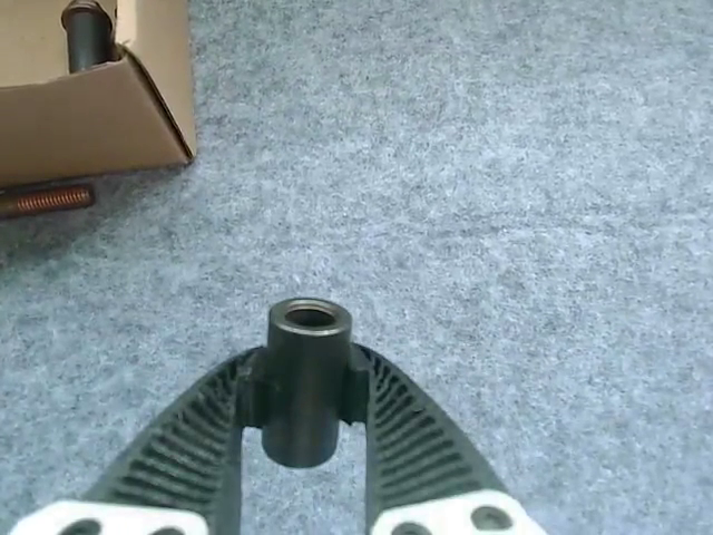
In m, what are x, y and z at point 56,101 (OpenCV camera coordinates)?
(-0.095, -0.051, 0.165)

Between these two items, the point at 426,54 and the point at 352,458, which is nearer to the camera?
the point at 352,458

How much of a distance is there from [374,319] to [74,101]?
0.126 meters

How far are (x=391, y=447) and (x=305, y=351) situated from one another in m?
0.028

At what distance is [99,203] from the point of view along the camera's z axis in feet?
0.678

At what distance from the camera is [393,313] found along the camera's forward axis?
0.622 ft

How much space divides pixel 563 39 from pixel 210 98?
0.164m

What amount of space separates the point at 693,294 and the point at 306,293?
146mm

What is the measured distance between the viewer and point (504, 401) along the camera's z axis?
7.02 inches

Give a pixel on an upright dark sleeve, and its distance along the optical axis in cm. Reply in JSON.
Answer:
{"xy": [308, 379], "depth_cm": 11.0}

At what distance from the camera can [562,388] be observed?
18.0 centimetres

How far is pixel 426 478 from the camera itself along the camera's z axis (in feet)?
0.272

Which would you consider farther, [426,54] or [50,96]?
[426,54]

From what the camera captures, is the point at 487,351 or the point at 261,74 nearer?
the point at 487,351

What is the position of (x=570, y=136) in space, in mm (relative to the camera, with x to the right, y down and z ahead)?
(94, -52, 217)

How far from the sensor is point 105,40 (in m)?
0.219

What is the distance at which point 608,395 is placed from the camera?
0.586 ft

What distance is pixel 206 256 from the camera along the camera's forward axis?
0.198m
